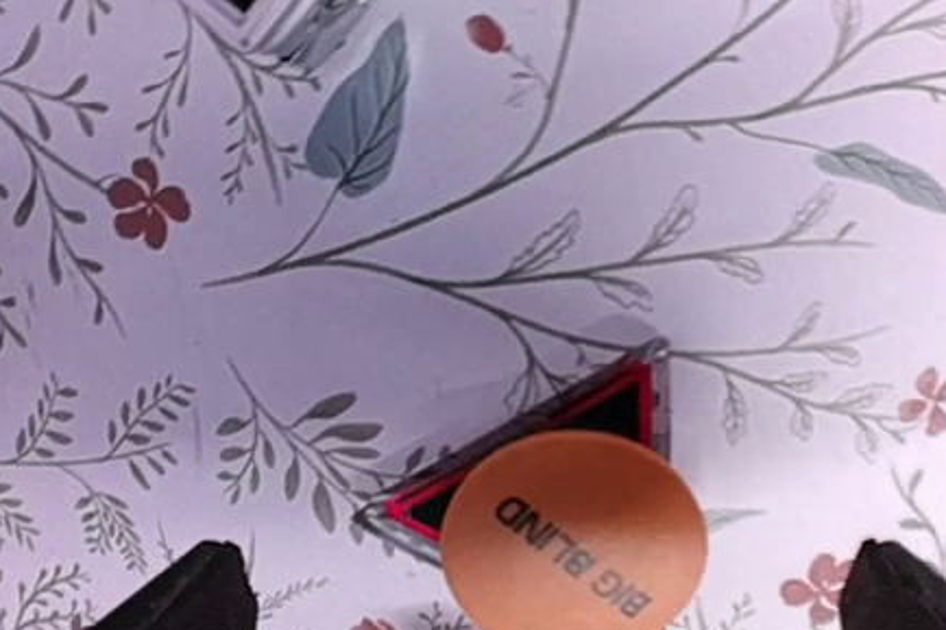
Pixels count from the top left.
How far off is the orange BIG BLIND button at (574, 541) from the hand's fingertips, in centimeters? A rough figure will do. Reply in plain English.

From the end effector fingertips to the orange BIG BLIND button at (574, 541) it is 3 centimeters.

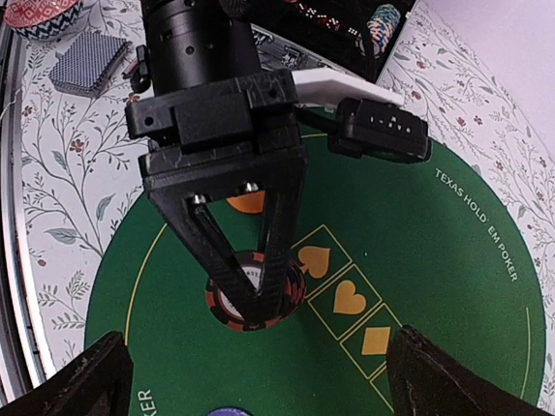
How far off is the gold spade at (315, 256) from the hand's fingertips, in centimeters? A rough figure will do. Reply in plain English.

From the end effector fingertips to the gold spade at (315, 256) it is 19 centimeters.

